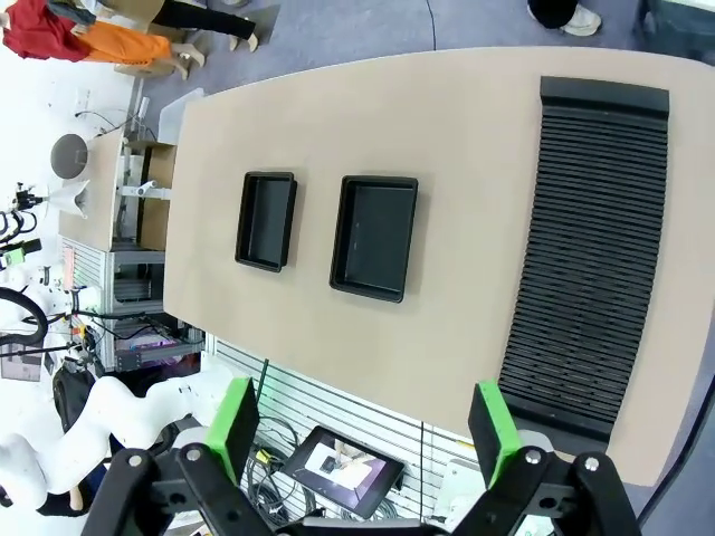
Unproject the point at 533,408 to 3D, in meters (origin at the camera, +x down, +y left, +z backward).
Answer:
(0.174, -0.240, -0.489)

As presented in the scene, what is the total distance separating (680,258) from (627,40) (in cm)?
120.5

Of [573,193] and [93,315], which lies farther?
[93,315]

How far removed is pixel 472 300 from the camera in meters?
0.564

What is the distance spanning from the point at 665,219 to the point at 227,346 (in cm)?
108.5

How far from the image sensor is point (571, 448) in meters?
0.435

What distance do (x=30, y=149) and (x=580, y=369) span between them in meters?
3.690

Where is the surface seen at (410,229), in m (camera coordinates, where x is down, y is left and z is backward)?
(-0.075, -0.080, -0.589)

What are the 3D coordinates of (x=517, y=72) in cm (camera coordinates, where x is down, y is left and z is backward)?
(-30.4, -23.6, -49.9)

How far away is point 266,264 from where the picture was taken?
2.553 feet

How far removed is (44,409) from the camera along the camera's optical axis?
91.56 inches

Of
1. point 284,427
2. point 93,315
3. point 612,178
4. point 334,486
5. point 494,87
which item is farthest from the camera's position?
point 93,315

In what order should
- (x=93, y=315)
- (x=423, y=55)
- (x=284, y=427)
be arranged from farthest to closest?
(x=93, y=315)
(x=284, y=427)
(x=423, y=55)

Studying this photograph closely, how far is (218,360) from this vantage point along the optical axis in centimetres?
113.1

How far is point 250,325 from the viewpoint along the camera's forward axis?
837 millimetres

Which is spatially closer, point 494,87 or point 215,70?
point 494,87

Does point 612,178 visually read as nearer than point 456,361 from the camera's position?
Yes

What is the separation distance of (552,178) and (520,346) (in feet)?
0.750

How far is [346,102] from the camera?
0.675 meters

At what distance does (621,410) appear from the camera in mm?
436

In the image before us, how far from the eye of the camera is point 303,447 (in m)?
0.867

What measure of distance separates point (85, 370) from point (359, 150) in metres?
1.981

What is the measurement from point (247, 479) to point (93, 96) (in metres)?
3.354
